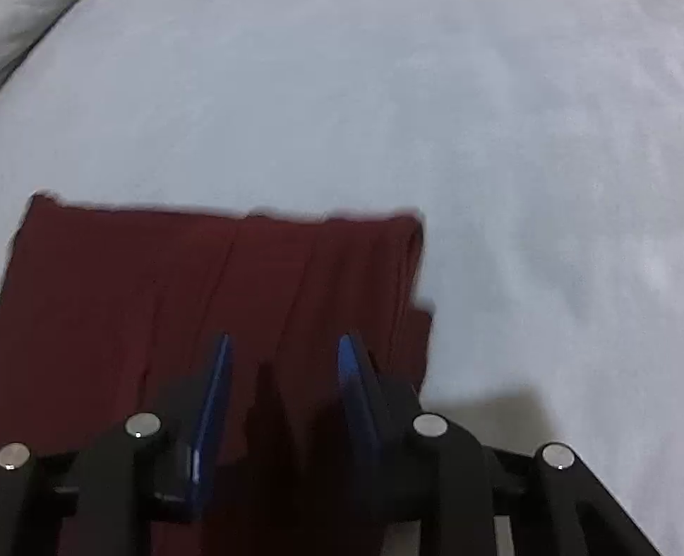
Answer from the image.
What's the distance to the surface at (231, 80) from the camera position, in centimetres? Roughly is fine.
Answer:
32 centimetres
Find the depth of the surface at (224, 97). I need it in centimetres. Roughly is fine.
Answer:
31 centimetres
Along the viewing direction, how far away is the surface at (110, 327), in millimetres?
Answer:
205 millimetres
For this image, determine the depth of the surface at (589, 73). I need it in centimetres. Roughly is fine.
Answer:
20 centimetres
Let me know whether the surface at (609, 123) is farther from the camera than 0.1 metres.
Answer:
yes
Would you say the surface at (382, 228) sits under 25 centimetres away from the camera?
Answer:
yes
